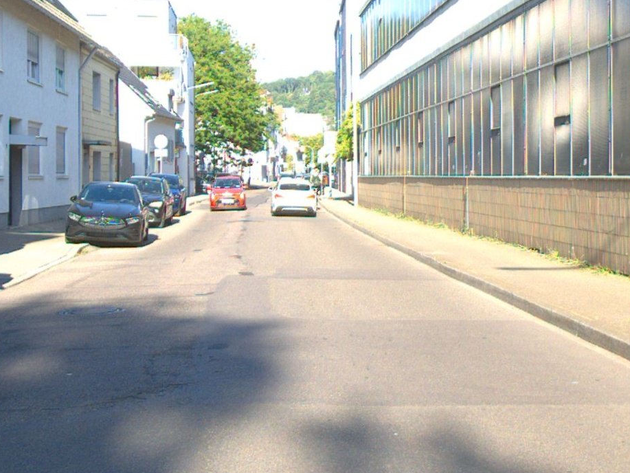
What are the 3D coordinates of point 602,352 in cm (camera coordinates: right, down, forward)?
(267, 102, 1033)

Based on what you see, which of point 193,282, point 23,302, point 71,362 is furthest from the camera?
point 193,282

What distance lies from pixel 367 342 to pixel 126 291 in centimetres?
629

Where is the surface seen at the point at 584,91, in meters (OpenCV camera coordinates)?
(4.43, -2.26, 18.07)

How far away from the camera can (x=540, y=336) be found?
11.1 meters

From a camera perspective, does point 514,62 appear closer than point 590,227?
No

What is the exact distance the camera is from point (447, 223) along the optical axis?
29.5 metres

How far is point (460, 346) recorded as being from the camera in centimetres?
1032

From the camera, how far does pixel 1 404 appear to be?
8126 millimetres

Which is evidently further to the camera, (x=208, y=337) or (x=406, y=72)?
(x=406, y=72)

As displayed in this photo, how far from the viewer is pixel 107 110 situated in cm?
4649

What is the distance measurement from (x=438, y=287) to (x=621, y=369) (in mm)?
7166

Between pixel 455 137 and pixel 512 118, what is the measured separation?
246 inches

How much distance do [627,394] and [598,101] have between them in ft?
30.6

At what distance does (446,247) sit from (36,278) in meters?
8.64

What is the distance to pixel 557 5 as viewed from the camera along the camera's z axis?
63.5 feet

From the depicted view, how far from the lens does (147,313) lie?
13.2m

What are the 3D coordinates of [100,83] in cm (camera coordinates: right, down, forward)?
(-872, -591, 4504)

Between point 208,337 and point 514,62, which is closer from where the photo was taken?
point 208,337

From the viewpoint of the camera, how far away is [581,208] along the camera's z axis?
58.6 feet

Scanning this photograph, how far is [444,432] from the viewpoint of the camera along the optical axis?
6.96 meters

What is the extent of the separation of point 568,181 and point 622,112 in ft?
8.69

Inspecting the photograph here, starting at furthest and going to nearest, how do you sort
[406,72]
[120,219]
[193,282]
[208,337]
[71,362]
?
1. [406,72]
2. [120,219]
3. [193,282]
4. [208,337]
5. [71,362]
